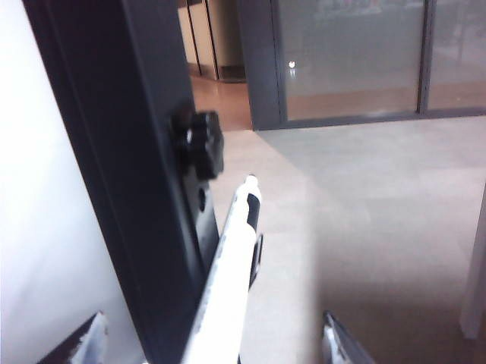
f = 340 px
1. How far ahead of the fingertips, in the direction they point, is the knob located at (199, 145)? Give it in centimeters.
3.4 cm
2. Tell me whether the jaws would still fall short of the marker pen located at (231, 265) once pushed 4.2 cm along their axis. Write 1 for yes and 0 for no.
0
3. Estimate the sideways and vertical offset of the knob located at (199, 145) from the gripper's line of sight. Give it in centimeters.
0.7 cm to the left and 3.6 cm up
